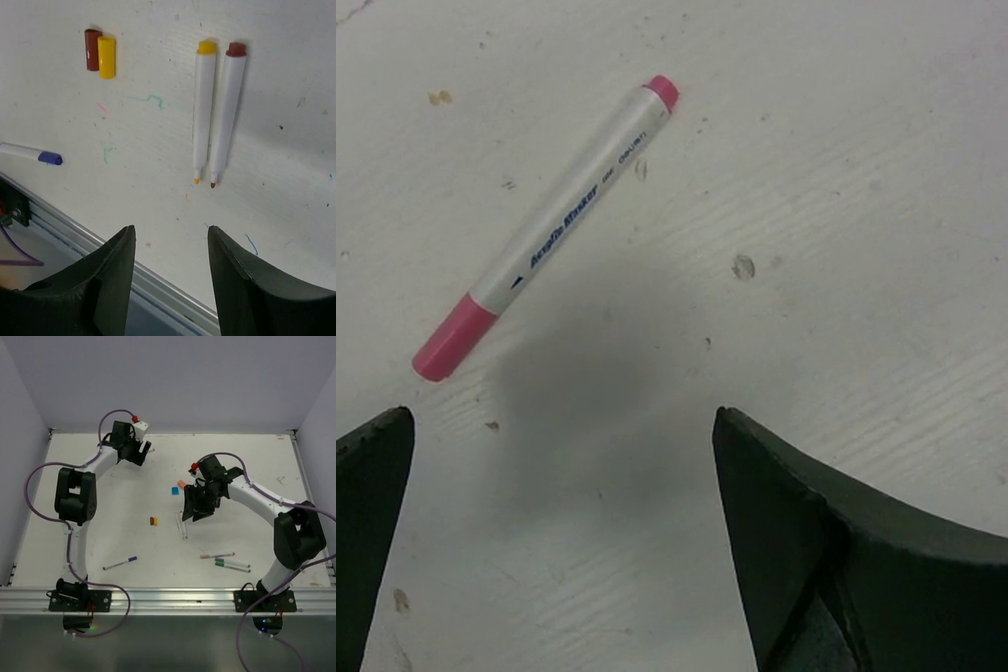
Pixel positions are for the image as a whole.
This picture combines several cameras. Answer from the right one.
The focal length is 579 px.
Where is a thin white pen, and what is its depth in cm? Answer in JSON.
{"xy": [564, 213], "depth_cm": 18.3}
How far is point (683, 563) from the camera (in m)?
0.191
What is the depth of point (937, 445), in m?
0.183
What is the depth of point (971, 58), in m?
0.178
